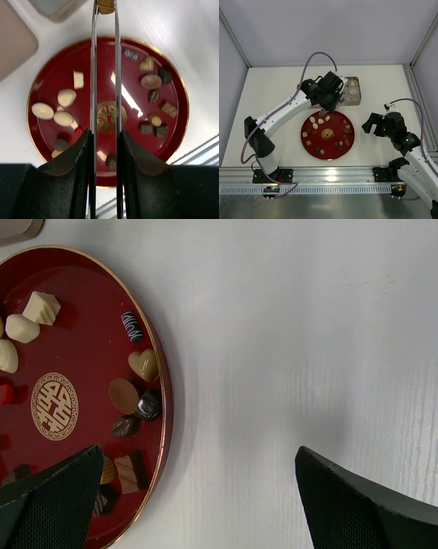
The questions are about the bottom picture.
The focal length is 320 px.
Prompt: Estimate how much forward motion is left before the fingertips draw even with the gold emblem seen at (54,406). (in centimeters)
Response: 13.4 cm.

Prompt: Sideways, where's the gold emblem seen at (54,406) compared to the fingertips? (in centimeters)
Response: Left 15.2 cm.

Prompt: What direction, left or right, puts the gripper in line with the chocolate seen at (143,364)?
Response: Left.

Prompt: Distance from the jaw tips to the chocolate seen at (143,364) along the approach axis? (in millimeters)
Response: 120 mm.

